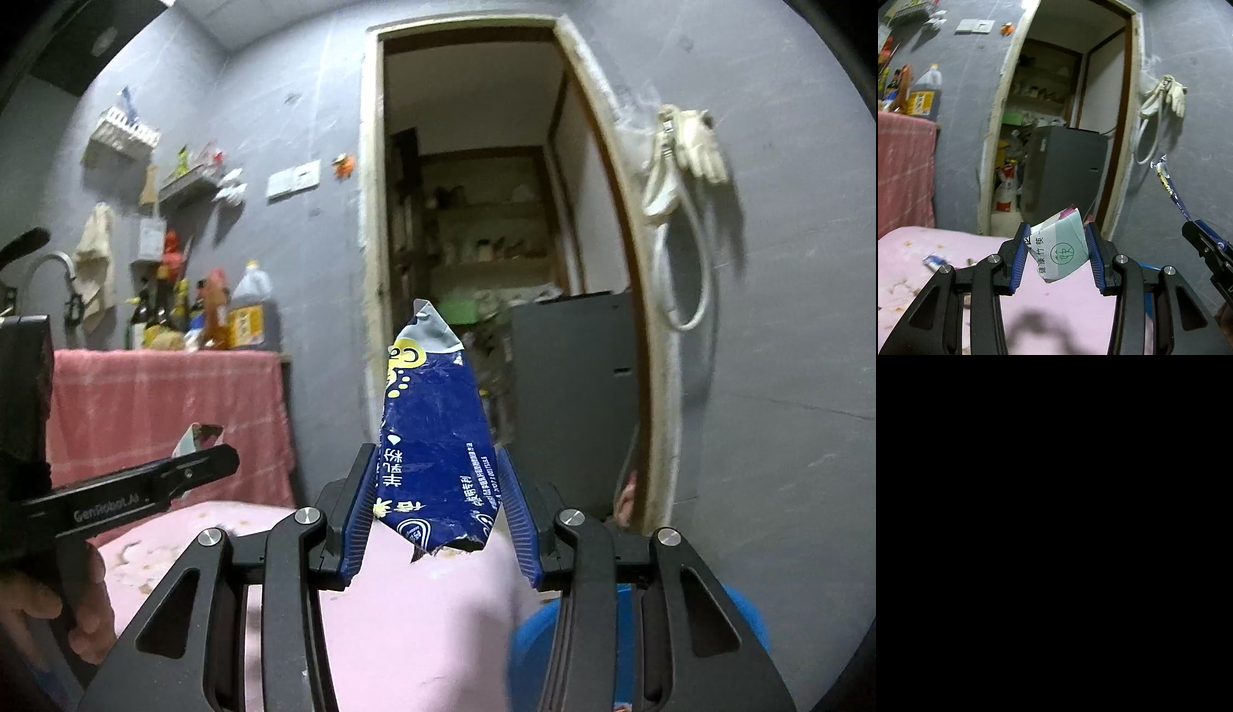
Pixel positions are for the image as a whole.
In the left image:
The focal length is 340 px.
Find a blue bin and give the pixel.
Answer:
[756,621]

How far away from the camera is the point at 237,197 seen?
0.80m

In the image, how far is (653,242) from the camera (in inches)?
26.52

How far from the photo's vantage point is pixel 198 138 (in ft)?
2.81

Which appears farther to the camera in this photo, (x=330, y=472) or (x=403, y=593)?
(x=330, y=472)

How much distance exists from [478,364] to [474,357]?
46 mm

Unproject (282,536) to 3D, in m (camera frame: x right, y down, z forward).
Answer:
(-0.037, 0.042, 0.069)

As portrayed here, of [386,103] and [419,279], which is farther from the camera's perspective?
[419,279]

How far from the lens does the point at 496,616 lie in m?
0.20

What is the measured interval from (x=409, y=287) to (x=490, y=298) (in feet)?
1.92

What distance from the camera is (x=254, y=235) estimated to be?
0.82 meters

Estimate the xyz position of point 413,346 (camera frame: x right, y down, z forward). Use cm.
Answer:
(-1.1, -0.9, 17.2)

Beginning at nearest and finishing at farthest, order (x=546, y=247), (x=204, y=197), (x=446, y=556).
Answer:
(x=446, y=556), (x=204, y=197), (x=546, y=247)

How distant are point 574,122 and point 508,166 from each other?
2.328 ft

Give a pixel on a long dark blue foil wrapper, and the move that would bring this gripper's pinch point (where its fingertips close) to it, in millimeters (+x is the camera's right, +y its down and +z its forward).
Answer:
(435, 428), offset (0, -12, 1)

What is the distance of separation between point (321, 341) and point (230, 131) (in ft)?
3.02

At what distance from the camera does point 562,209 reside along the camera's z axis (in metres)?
1.79

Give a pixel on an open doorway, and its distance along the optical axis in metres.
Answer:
(477, 219), 2.018 metres

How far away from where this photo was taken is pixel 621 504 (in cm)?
100.0

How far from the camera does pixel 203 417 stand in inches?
18.83
